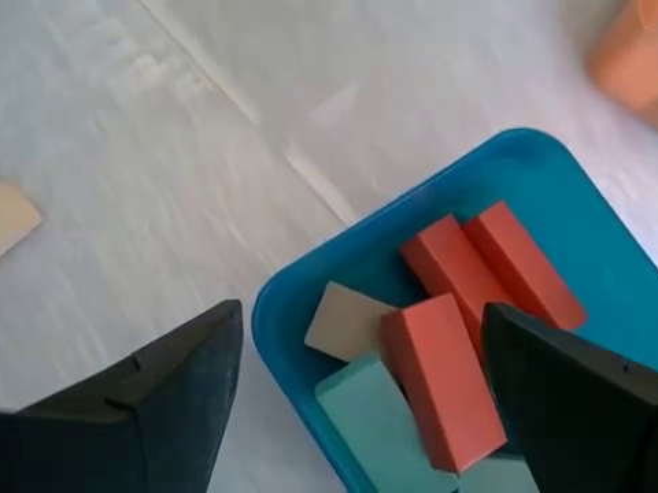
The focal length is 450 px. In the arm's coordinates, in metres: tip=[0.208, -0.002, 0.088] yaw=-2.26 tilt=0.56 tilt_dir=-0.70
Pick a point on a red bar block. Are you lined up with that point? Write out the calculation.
Red bar block: at (425, 340)
Going straight down, the gripper lands at: (348, 328)
Error right in the image ~ 0.027 m
Error up in the image ~ -0.005 m
Image right, in the arm's axes = (cos(yaw), sin(yaw)) = (cos(-2.26), sin(-2.26)) = (-0.636, -0.772)
Image up, in the arm's axes = (-sin(yaw), cos(yaw)) = (0.772, -0.636)
Move = error right * image right + error up * image up = 0.027 * (-0.636, -0.772) + (-0.005) * (0.772, -0.636) = (-0.021, -0.018) m
Goal = tip + move = (0.208, -0.002) + (-0.021, -0.018) = (0.187, -0.020) m
Length of the move = sqrt((-0.021)**2 + (-0.018)**2) = 0.028 m
Lined up (within 0.02 m)? 0.028 >= 0.02, so no
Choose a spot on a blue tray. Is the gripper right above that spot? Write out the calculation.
Blue tray: at (522, 170)
Going straight down, the gripper lands at: (348, 328)
Error right in the image ~ 0.066 m
Error up in the image ~ 0.060 m
Image right, in the arm's axes = (cos(yaw), sin(yaw)) = (cos(-2.26), sin(-2.26)) = (-0.636, -0.772)
Image up, in the arm's axes = (-sin(yaw), cos(yaw)) = (0.772, -0.636)
Move = error right * image right + error up * image up = 0.066 * (-0.636, -0.772) + 0.060 * (0.772, -0.636) = (0.004, -0.089) m
Goal = tip + move = (0.208, -0.002) + (0.004, -0.089) = (0.212, -0.091) m
Length of the move = sqrt(0.004**2 + (-0.089)**2) = 0.089 m
Lined up (within 0.02 m)? 0.089 >= 0.02, so no
